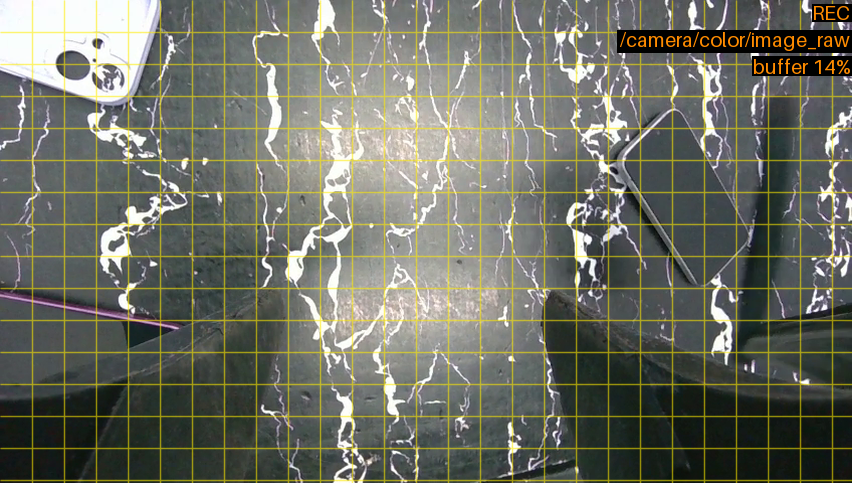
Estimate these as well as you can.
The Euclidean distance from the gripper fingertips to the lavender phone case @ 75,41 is 0.249 m.
